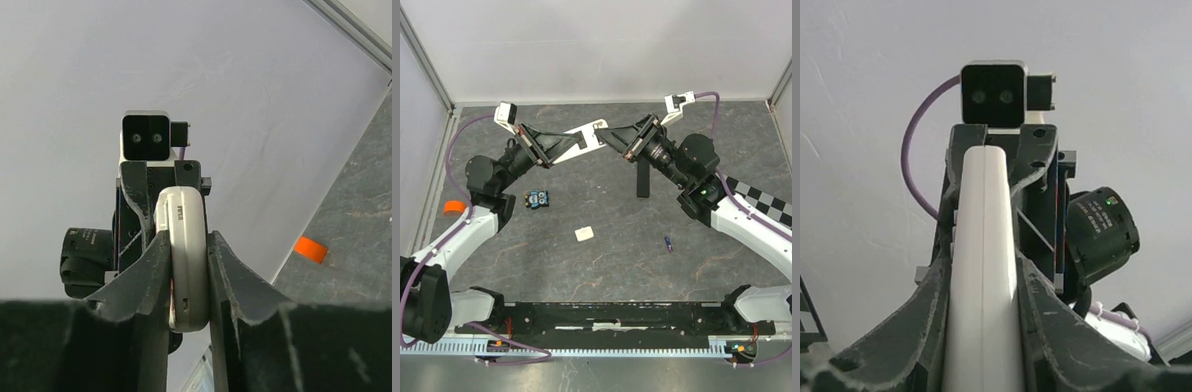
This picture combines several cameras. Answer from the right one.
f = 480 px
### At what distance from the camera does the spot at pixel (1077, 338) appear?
85 mm

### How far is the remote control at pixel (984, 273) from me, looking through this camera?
116 mm

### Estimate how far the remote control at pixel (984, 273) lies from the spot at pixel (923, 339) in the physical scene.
33 mm

